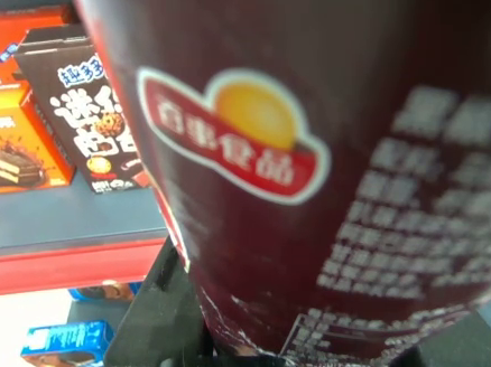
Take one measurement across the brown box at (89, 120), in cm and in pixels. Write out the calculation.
Real size ≈ 14.6 cm
Edges: (41, 28), (125, 188)
Apparent size = √((125 − 41)² + (188 − 28)²) = 181 px
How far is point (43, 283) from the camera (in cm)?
34.2
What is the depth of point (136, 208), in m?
0.35
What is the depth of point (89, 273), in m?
0.34
